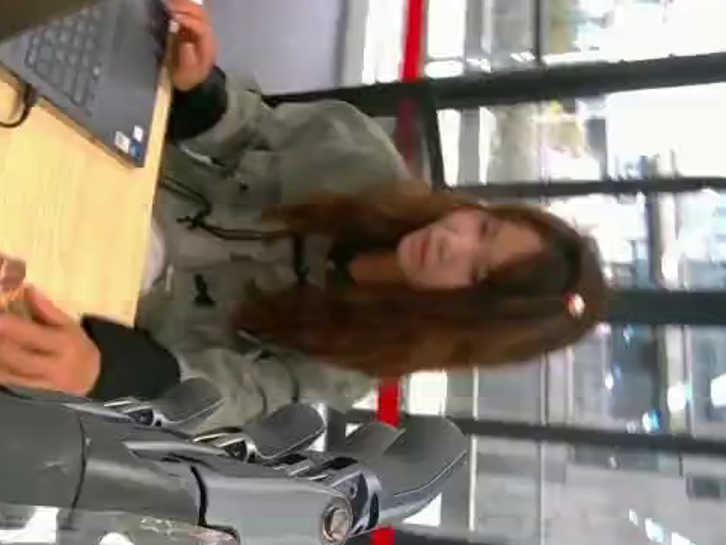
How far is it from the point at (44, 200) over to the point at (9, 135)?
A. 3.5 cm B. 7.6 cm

B. 7.6 cm

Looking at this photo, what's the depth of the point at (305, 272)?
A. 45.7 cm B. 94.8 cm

B. 94.8 cm

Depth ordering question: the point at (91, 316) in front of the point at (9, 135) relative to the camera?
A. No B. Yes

A. No

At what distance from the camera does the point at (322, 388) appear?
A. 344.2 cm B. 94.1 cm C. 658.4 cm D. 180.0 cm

B. 94.1 cm

